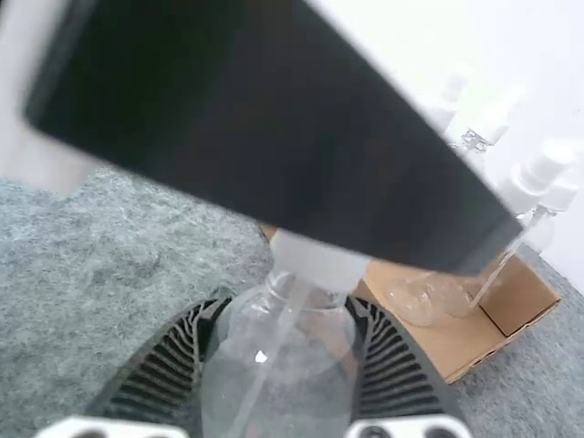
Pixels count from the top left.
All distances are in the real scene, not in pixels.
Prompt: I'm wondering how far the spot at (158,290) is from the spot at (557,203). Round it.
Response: 24cm

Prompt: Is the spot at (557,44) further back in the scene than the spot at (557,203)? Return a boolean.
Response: true

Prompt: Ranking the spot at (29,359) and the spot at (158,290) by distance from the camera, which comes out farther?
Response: the spot at (158,290)

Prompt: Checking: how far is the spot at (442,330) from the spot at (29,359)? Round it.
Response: 25cm

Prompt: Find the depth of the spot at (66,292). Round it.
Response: 21cm

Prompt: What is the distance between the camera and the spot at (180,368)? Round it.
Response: 9cm

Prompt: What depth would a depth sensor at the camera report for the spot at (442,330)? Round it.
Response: 29cm

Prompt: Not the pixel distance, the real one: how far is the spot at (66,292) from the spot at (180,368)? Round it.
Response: 15cm

